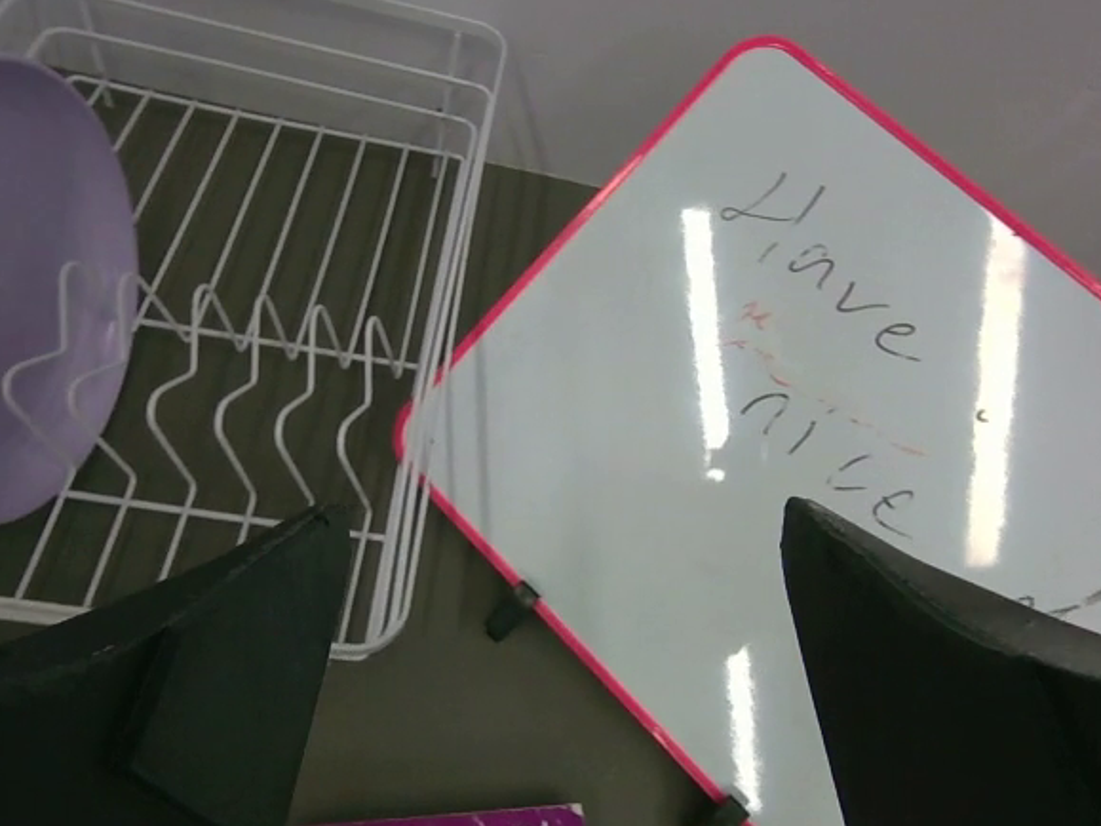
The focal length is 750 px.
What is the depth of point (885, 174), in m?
0.359
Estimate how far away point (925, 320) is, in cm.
35.2
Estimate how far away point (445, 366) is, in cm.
40.1
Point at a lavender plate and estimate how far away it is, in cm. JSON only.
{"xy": [35, 195], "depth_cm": 34.0}
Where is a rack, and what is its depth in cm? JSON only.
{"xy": [329, 113], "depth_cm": 54.2}
